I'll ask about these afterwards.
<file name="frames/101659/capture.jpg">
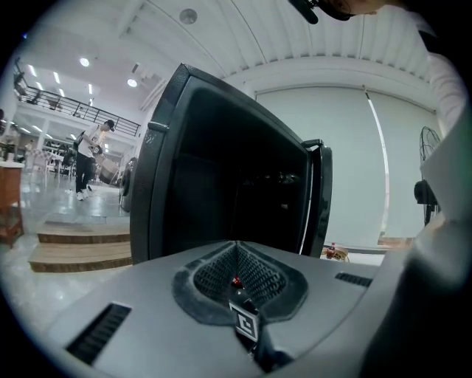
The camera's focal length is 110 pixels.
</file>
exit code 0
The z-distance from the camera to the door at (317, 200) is 27.4cm.
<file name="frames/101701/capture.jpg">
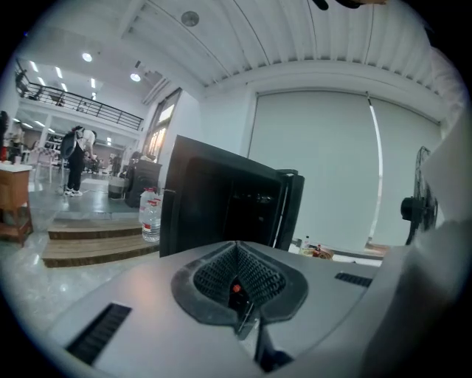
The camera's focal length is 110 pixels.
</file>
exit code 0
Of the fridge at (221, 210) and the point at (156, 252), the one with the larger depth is the point at (156, 252).
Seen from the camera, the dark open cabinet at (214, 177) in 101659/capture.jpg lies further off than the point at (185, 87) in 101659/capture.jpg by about 36.5cm.
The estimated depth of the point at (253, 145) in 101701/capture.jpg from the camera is 173.8cm.
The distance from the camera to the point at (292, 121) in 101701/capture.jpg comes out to 145.1cm.
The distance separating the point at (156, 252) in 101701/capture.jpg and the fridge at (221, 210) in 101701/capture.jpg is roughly 137.4cm.
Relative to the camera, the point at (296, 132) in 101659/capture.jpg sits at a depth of 136.6cm.
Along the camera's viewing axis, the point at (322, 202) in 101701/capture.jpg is 120.4cm out.
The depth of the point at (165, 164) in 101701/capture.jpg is 265.7cm.
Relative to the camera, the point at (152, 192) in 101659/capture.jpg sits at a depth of 10.6cm.
